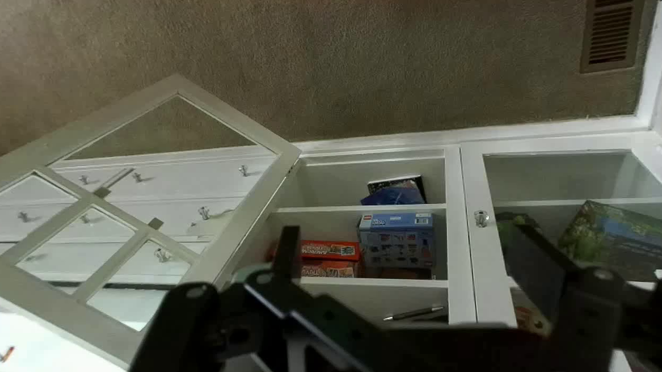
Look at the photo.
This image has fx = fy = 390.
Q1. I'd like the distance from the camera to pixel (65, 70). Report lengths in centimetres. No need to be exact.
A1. The camera is 148 cm from pixel (65, 70).

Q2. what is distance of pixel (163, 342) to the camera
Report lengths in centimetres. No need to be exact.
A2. Close to 9 cm.

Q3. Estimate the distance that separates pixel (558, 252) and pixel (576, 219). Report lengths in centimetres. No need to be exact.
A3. I'd say 90 cm.

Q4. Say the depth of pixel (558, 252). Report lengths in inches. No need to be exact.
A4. Estimated at 5 in.

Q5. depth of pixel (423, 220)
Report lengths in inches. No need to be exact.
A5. Looks like 38 in.

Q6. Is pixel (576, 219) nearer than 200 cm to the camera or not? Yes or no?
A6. Yes.

